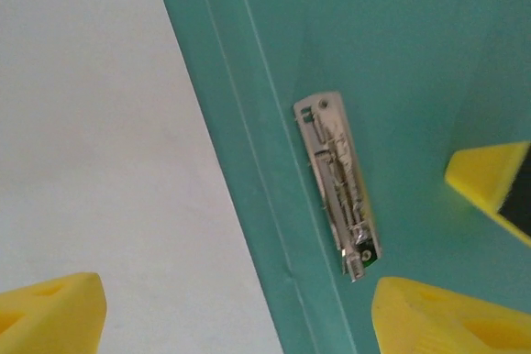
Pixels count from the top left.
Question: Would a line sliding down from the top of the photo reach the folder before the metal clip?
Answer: Yes

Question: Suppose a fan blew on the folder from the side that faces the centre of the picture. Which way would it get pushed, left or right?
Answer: Right

